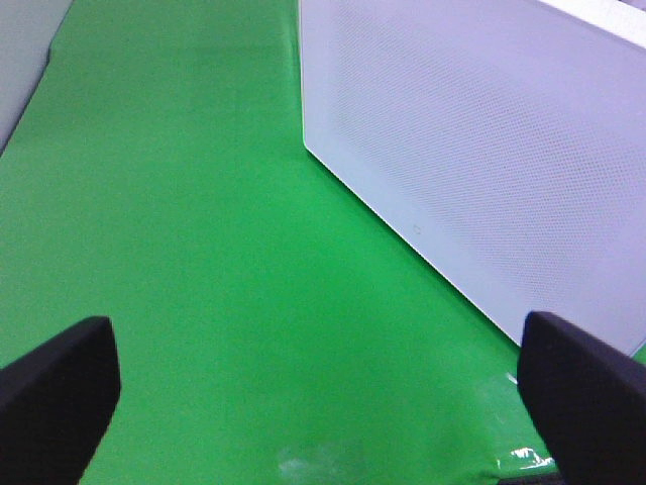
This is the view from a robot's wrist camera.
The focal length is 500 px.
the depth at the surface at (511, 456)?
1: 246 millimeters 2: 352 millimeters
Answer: 2
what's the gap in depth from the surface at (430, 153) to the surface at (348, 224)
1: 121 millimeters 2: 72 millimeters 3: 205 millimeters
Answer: 1
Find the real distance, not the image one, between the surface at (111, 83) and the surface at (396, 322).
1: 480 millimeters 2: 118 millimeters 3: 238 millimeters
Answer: 1
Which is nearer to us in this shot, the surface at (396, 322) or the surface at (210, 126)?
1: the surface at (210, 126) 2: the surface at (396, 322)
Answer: 2
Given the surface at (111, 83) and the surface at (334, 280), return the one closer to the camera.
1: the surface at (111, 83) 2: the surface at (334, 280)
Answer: 2
